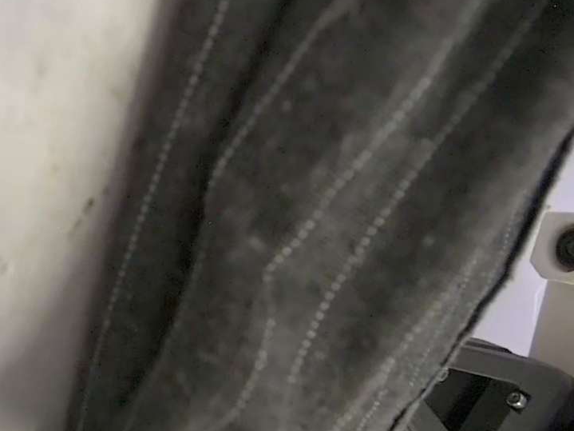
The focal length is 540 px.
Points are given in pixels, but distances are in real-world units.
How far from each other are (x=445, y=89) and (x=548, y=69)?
1.0cm

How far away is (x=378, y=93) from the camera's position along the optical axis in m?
0.059

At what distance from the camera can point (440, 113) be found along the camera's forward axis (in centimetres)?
6.9

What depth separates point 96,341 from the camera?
0.072m

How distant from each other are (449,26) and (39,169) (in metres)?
0.041

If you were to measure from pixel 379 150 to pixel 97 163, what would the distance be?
31mm

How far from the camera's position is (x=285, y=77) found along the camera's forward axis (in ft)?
0.191

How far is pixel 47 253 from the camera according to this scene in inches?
2.24

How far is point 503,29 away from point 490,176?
15 mm

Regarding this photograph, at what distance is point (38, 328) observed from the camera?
6.1 cm

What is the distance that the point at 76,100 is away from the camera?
0.163 feet

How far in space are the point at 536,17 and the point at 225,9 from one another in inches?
1.29

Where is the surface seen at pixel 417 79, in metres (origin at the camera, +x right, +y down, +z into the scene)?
(0.012, -0.012, 0.062)

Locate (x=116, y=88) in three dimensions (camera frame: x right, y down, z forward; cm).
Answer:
(-1.7, -1.2, 5.3)

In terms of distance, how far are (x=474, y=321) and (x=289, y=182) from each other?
0.055 meters

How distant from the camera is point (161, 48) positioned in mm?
56

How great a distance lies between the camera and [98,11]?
0.155 feet

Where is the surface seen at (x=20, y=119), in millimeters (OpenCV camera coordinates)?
(-24, -8, 45)
